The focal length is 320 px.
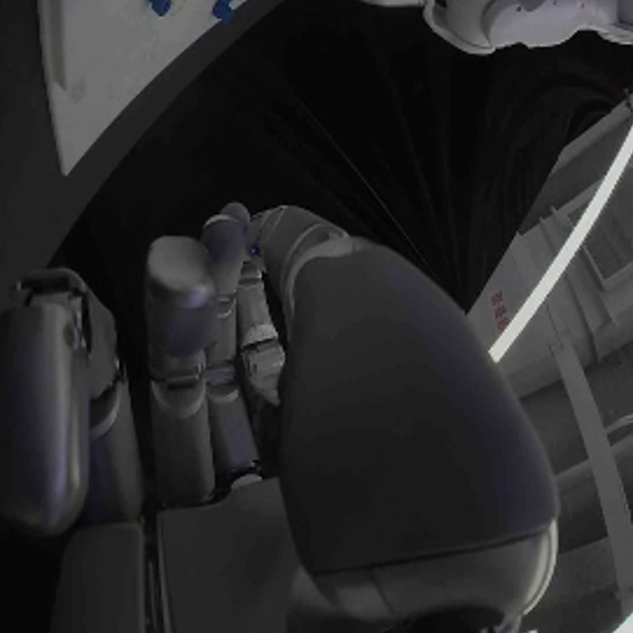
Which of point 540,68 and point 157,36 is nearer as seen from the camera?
point 157,36

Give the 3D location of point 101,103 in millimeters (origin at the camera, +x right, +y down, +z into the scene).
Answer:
(-184, -141, 205)

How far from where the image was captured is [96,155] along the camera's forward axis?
0.265 meters

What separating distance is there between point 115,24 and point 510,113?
3.881 ft

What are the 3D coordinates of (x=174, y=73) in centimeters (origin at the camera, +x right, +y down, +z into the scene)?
(-18.0, -24.0, 32.2)

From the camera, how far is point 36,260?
0.822 feet

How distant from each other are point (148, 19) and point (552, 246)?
2.704 m

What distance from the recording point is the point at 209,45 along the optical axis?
36.6 cm

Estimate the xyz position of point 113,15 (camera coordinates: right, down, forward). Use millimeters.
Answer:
(-122, -141, 129)

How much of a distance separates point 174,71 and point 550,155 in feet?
4.576

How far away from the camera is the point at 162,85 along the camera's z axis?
0.313 meters

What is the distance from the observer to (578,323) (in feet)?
5.584

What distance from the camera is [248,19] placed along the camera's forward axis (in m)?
0.444

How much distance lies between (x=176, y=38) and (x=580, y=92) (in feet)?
4.893

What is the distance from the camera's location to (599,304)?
1622 mm

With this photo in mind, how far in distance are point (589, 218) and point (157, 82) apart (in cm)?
186.9

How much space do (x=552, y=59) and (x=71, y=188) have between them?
4.628ft

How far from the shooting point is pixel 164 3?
0.151 m

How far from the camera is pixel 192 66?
1.191 feet
